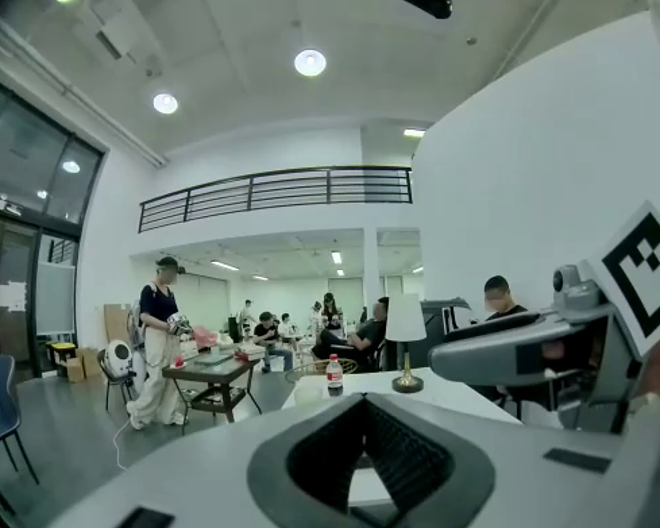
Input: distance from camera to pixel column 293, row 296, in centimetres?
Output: 711 centimetres.
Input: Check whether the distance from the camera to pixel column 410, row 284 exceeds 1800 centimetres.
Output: No.
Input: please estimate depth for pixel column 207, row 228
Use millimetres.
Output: 3784 millimetres.
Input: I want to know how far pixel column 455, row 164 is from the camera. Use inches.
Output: 81 inches.
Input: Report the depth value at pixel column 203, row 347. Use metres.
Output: 5.85 metres.
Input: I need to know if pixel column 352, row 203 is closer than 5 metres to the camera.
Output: Yes.
